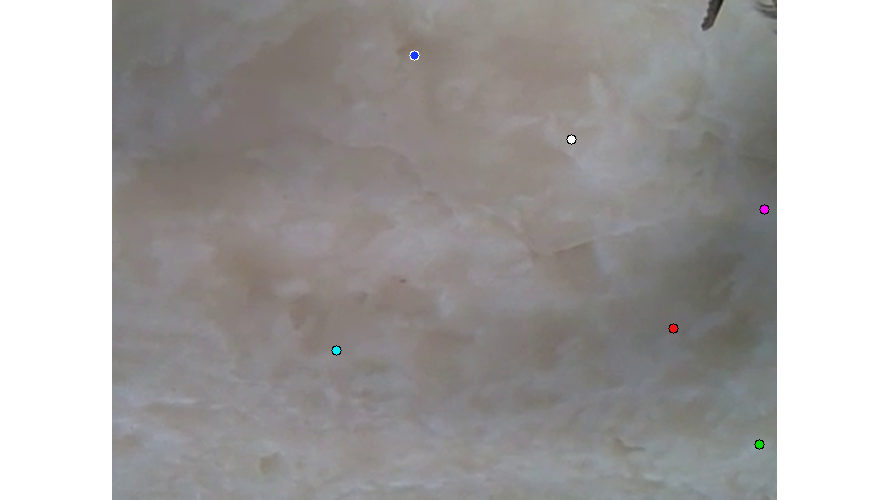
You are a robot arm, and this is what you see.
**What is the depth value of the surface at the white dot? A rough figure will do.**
12 inches

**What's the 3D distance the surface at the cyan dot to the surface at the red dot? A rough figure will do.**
8 inches

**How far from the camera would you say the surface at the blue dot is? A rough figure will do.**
11 inches

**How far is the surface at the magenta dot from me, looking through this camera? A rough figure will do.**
14 inches

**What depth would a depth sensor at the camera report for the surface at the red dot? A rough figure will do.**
16 inches

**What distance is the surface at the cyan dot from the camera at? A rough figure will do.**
14 inches

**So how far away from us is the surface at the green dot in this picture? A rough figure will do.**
19 inches

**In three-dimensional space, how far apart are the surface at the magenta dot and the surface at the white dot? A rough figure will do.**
5 inches

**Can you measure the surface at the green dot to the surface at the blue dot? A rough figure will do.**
15 inches

